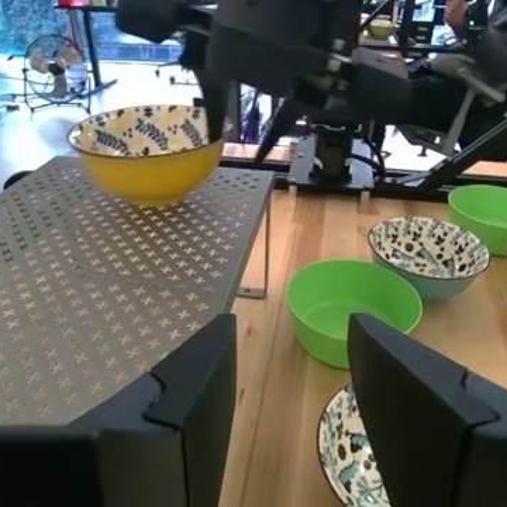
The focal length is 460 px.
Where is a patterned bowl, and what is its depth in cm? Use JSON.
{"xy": [114, 135], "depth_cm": 38.7}
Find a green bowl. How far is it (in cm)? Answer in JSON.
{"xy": [340, 288], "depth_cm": 46.4}
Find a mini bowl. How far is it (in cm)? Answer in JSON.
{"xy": [427, 248], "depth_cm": 51.7}
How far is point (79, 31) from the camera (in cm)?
436.8
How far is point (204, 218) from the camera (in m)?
0.340
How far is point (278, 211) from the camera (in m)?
0.648
